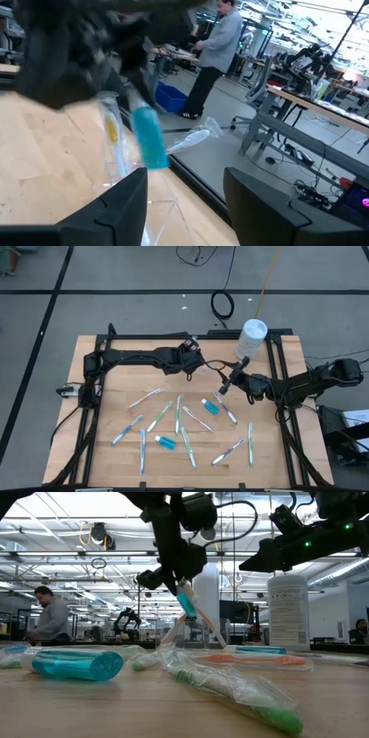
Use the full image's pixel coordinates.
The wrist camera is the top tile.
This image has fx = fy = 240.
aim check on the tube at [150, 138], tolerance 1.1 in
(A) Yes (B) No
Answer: B
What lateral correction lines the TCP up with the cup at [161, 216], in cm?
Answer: 1.2 cm left
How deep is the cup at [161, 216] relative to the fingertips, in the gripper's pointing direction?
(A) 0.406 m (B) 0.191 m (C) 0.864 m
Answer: B
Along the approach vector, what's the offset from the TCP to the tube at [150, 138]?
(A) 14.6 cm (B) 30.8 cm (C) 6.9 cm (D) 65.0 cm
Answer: A
